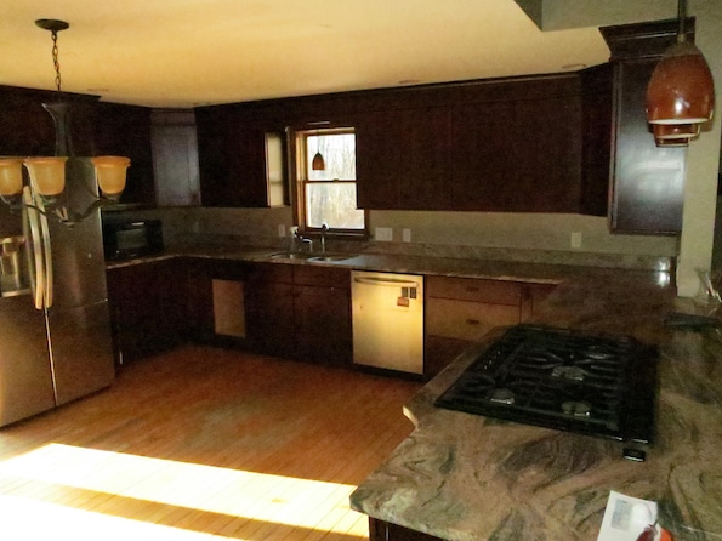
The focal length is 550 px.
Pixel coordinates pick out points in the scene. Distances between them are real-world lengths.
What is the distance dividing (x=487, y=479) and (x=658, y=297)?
2.17 m

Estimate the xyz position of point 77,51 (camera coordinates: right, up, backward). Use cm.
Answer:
(-143, 110, -277)

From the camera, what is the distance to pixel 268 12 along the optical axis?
216 cm

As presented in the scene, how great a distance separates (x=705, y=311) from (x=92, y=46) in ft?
10.3

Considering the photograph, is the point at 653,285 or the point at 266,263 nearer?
the point at 653,285

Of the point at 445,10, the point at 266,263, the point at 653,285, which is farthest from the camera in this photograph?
the point at 266,263

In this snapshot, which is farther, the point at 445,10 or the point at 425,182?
the point at 425,182

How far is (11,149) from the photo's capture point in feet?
12.9

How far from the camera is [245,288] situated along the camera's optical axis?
16.1ft

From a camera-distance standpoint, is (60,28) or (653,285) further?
(653,285)

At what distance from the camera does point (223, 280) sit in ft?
16.6

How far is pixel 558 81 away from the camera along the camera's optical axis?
3728 millimetres

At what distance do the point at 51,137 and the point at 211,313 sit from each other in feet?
6.47

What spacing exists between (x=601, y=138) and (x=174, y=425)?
131 inches

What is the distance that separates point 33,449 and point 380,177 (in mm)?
3051

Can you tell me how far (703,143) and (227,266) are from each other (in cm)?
378

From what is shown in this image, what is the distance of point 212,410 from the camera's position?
12.7 feet

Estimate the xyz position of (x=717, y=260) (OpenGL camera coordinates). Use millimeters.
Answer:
(2919, 84, -4438)

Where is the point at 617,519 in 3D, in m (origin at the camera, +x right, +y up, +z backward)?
(0.49, -0.48, -1.04)

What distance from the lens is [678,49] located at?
1653mm

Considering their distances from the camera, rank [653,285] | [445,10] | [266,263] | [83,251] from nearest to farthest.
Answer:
[445,10], [653,285], [83,251], [266,263]

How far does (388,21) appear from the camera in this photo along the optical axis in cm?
233

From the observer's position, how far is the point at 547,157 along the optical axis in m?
3.85
